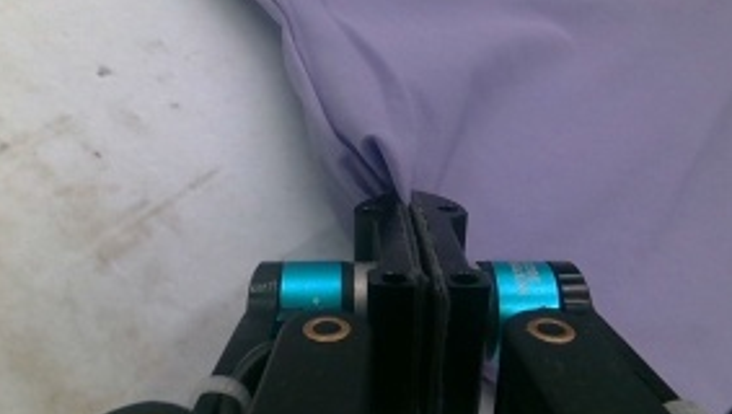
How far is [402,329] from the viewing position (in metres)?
0.08

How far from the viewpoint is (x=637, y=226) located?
132 millimetres

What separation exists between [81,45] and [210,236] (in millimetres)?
54

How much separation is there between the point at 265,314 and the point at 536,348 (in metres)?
0.04

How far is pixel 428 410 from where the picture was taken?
0.08 meters

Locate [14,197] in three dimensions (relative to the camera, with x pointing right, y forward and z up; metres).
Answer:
(-0.064, 0.100, 0.002)

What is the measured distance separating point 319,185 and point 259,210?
14mm

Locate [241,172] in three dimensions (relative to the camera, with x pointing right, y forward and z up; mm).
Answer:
(-26, 116, 7)

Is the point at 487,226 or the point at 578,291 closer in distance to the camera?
the point at 578,291

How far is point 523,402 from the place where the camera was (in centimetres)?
6.6

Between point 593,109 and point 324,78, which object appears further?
point 593,109

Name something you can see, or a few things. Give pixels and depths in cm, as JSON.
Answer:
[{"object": "shorts", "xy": [609, 84], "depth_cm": 16.5}]

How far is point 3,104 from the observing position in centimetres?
10.9

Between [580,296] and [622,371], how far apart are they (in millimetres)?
19

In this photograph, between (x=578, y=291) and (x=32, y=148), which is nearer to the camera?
(x=578, y=291)

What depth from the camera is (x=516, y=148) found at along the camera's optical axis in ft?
0.43

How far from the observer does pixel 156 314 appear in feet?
0.32

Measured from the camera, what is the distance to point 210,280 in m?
0.10
